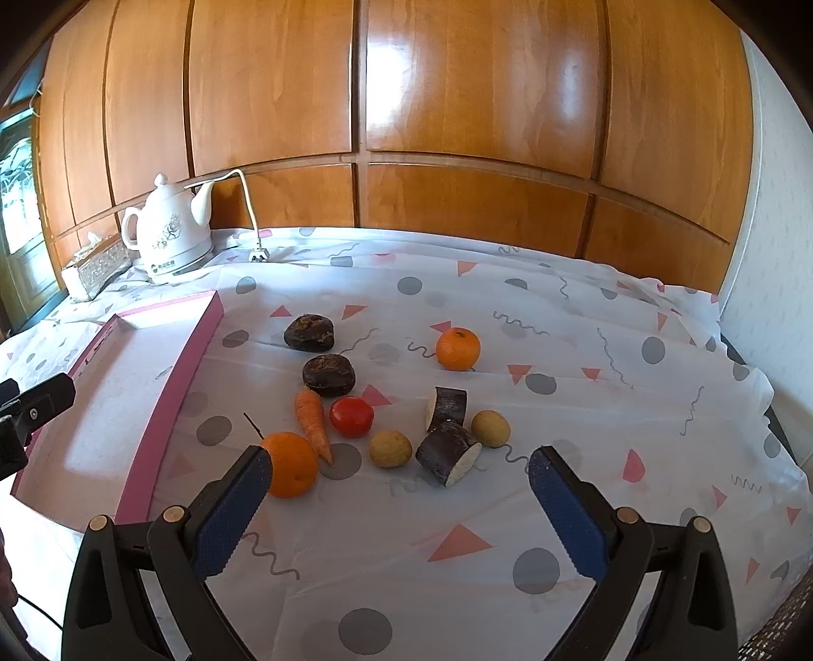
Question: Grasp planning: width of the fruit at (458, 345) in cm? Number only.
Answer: 3.8

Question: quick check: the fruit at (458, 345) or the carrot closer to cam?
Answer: carrot

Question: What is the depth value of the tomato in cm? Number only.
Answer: 20.5

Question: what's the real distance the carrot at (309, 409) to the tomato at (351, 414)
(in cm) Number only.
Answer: 3.1

